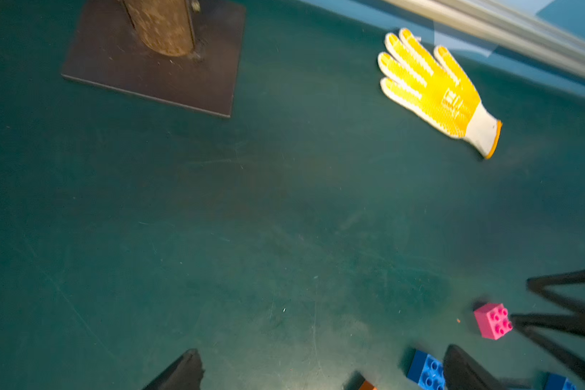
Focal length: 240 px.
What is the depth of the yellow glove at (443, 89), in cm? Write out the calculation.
Real span ~ 21.2 cm
Edges: (387, 53), (501, 127)
Span in the image = sqrt((501 - 387)**2 + (127 - 53)**2) = 136 px
Depth = focal length * real span / span in the image = 240 * 21.2 / 136 = 37.4 cm
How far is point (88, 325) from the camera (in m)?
0.191
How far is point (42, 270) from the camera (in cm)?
18.9
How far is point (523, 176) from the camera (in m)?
0.400
